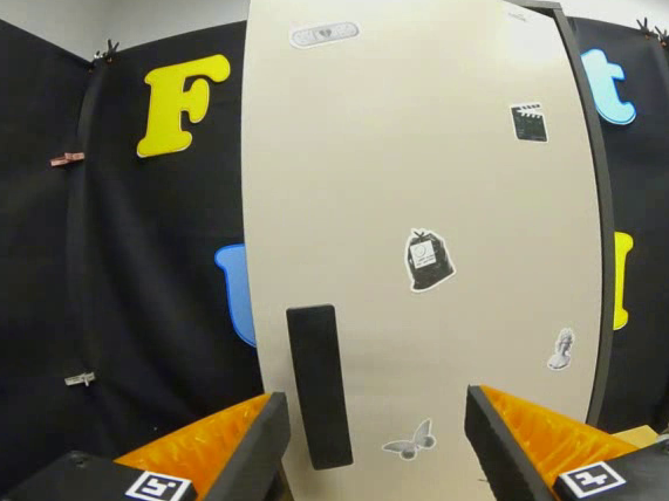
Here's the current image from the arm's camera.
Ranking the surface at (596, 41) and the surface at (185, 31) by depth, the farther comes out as the surface at (185, 31).
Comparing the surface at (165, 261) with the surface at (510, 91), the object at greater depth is the surface at (165, 261).
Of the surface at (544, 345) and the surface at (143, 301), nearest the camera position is the surface at (544, 345).
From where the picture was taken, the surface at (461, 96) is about 31.2 centimeters away.
